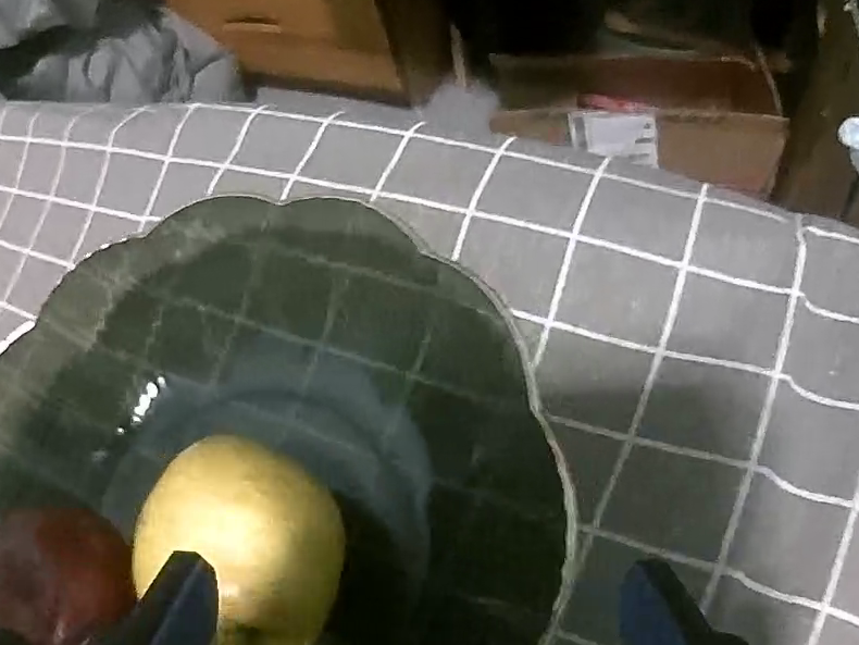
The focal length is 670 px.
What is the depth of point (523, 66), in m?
0.613
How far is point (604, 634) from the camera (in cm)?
18.0
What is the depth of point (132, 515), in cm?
23.9
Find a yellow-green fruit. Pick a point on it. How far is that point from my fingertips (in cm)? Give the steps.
Where the fingertips would meet: at (421, 581), depth ≈ 12.9 cm
Yellow-green fruit: at (235, 505), depth ≈ 17.3 cm
Ahead = object depth - fingertip depth = 17.3 - 12.9 = 4.4 cm
Right of the fingertips ≈ -4.9 cm
Down from the fingertips ≈ -0.7 cm
Distance = √(ahead² + right² + down²) = √(4.4² + (-4.9)² + (-0.7)²) = 6.6 cm
